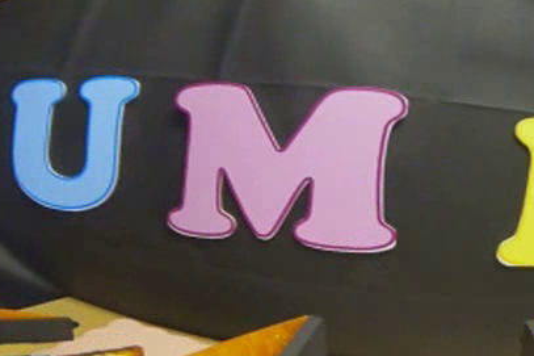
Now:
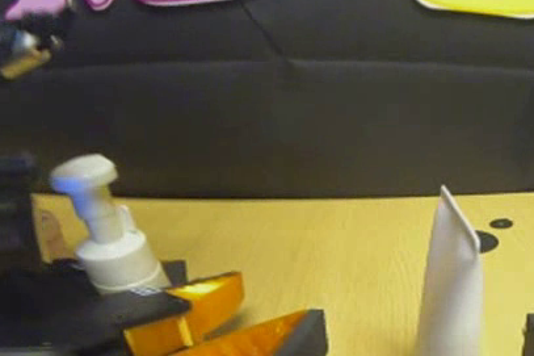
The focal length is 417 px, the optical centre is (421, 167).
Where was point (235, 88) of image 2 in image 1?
[362, 305]
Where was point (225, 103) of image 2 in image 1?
[352, 313]
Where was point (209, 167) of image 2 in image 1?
[331, 350]
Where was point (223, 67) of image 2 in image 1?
[355, 290]
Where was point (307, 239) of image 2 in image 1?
out of view
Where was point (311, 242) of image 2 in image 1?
out of view
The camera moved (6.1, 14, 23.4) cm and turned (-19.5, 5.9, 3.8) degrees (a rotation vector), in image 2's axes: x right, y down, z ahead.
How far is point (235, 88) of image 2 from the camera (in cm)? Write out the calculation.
Match in image 1: (362, 305)
Lens distortion: too large to triangulate
Estimated depth ~ 44.6 cm
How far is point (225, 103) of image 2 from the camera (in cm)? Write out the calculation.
Match in image 1: (352, 313)
Lens distortion: too large to triangulate
Estimated depth ~ 45.2 cm
